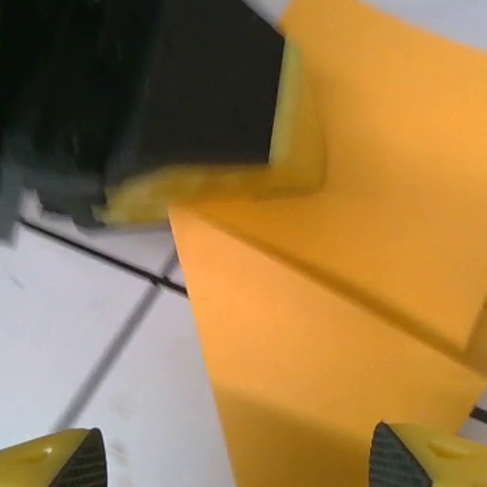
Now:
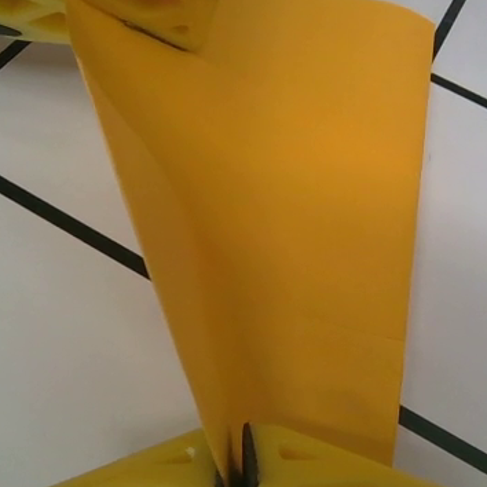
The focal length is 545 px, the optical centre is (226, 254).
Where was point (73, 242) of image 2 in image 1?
hidden
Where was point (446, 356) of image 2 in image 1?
out of view
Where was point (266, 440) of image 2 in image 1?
on the gripper
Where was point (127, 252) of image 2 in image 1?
hidden
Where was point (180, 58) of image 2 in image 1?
[303, 210]
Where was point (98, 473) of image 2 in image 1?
on the gripper
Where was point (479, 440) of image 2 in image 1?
out of view
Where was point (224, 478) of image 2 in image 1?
on the gripper
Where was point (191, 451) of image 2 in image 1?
on the gripper
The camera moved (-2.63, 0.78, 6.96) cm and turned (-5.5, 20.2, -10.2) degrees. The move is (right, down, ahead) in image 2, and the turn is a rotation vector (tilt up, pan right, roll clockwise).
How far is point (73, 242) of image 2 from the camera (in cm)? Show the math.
Match in image 1: hidden, so can't triangulate
Estimated depth ≈ 12.3 cm
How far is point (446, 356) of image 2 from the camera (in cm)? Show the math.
Match in image 1: out of view, so can't triangulate
Estimated depth ≈ 12.1 cm
